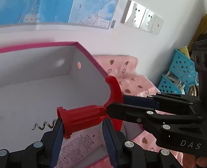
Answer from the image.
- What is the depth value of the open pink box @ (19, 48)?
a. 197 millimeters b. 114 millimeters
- a
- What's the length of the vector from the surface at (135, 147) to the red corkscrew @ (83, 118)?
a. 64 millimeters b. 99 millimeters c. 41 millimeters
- a
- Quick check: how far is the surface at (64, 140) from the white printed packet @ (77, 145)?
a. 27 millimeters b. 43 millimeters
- a
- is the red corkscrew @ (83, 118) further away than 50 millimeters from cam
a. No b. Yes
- b
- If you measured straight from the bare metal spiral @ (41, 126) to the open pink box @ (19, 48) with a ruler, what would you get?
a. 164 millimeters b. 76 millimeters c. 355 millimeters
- a
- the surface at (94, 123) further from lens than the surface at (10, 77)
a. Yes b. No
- b
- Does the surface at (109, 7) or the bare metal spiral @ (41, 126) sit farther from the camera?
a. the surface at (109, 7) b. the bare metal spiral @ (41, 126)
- a
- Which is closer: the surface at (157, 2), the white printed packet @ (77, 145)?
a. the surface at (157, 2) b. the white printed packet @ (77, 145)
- b
